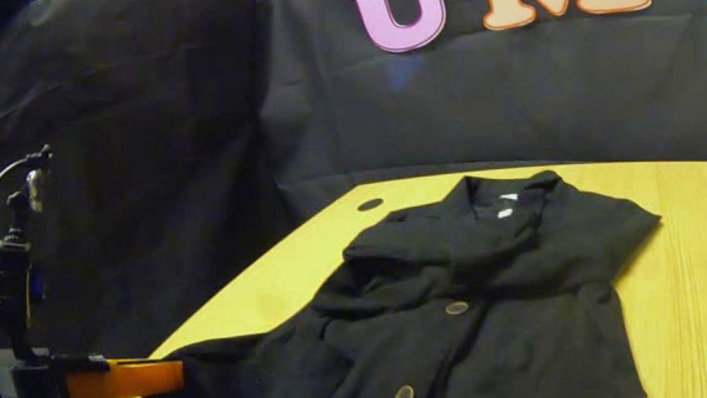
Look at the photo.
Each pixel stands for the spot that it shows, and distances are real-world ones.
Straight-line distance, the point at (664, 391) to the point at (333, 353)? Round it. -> approx. 27 cm
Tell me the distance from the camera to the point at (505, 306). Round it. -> approx. 32 cm
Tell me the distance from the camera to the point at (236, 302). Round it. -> approx. 58 cm
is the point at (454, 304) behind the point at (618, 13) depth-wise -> no
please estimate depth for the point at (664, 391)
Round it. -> approx. 17 cm
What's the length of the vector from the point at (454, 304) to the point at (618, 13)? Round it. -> approx. 76 cm
